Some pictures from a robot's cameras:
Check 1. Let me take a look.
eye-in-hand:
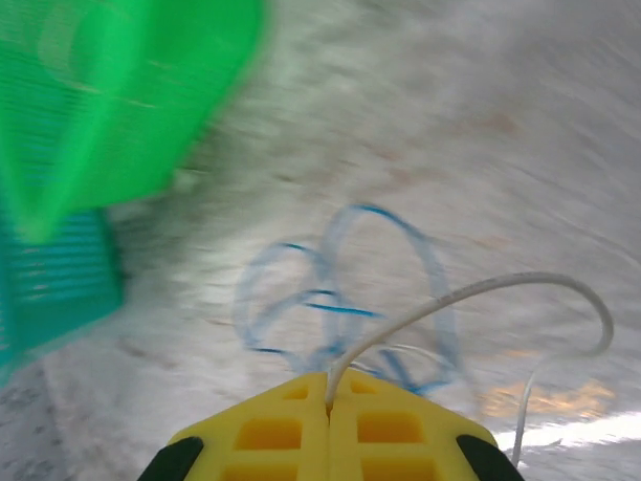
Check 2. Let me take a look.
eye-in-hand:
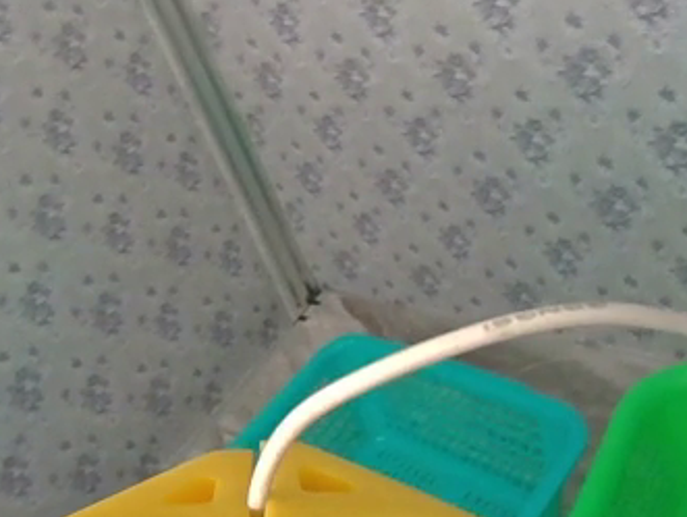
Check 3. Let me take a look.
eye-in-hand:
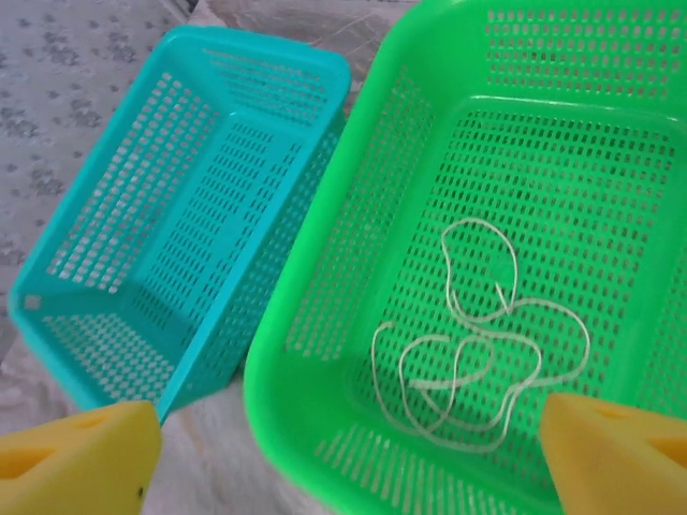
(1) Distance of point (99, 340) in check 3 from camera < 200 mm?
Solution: no
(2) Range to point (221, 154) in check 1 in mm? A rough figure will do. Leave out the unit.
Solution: 284
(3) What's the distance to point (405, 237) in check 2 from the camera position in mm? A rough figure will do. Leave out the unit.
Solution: 904
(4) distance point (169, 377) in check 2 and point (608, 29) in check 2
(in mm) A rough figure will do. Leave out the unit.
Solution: 601
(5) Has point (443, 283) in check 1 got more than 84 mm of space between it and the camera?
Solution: yes
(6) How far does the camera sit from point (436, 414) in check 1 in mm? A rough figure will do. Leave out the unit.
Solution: 70
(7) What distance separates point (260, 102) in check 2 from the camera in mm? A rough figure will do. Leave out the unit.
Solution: 891
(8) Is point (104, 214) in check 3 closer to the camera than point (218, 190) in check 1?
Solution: no
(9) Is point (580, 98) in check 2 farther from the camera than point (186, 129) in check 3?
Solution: yes
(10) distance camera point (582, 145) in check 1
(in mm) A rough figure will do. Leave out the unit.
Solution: 143
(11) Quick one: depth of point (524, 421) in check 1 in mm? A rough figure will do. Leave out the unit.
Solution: 166
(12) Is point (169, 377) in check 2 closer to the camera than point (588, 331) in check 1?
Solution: no
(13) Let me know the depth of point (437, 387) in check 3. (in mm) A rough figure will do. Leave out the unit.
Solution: 327
